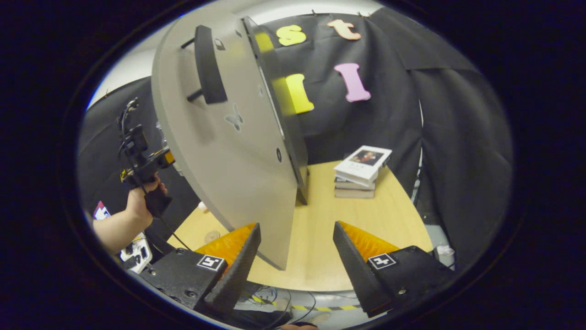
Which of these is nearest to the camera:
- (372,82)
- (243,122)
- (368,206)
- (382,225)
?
(243,122)

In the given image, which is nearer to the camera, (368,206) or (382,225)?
(382,225)

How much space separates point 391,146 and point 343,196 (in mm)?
602

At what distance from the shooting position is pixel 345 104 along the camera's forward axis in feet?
2.50

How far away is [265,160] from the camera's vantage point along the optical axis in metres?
0.26

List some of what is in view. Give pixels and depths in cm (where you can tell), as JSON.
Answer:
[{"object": "open door", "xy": [229, 137], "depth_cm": 16.3}, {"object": "small round disc", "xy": [212, 237]}, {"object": "dark handle", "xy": [208, 59]}, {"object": "table", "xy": [329, 238], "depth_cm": 39.8}]

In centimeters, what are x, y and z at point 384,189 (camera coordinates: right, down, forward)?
(37.5, 10.1, 52.8)

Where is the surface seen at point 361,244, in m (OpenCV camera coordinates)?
(0.054, 0.070, 0.096)

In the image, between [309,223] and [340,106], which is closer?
[309,223]

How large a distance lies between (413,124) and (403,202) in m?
0.69

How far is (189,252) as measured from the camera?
0.07 meters

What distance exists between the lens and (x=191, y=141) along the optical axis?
0.10m

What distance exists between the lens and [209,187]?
115mm

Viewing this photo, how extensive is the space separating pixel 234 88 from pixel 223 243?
23.4 cm

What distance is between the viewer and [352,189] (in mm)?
546

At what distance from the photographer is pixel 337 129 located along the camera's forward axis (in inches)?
33.58

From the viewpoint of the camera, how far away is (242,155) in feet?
0.61

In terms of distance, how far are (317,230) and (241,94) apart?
470 millimetres
